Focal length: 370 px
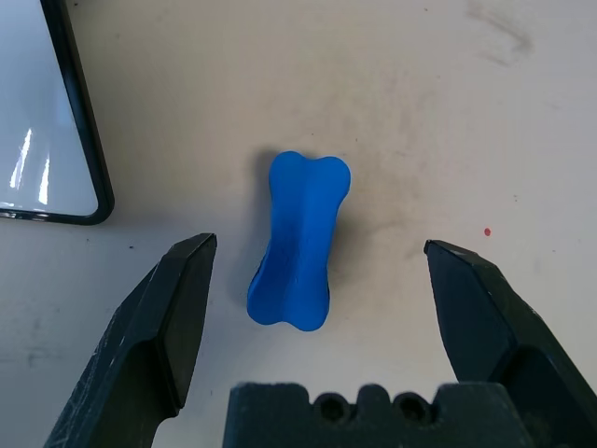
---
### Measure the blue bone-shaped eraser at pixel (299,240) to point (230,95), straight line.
~7.2cm

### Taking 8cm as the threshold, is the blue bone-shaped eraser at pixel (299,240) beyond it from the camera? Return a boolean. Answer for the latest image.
true

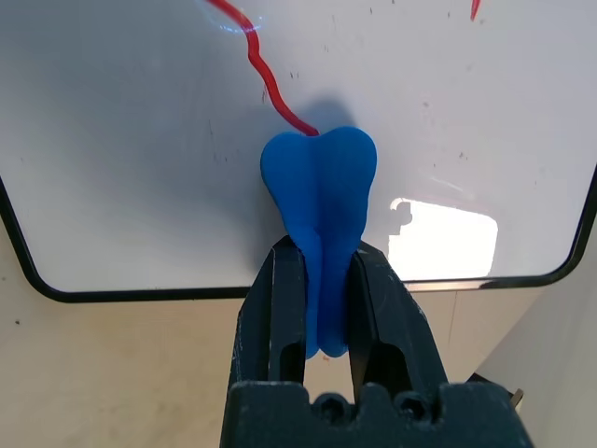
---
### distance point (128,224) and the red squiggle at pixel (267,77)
~7.6cm

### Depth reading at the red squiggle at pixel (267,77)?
~12.0cm

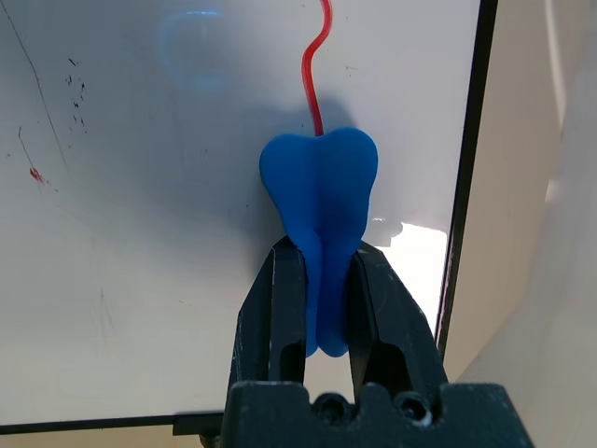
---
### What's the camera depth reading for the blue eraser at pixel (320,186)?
~10.5cm

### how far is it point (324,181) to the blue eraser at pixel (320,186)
~0.2cm

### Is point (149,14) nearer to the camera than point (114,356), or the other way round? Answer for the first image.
point (114,356)

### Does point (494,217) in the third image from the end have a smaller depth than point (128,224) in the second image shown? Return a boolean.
false

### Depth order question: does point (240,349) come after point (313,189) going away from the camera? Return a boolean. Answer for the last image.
false

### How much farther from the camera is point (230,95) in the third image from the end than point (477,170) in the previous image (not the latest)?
3.2cm

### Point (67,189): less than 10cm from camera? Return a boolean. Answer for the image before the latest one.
false

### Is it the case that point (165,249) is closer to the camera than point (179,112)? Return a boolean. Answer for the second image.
false

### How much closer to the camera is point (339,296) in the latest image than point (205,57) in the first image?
5.3cm

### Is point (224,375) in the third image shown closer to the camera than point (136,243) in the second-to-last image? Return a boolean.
false

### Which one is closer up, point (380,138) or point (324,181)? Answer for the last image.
point (324,181)

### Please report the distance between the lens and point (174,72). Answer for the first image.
~16.2cm

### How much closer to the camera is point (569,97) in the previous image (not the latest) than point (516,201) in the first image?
5.2cm

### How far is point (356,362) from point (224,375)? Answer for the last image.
~9.6cm

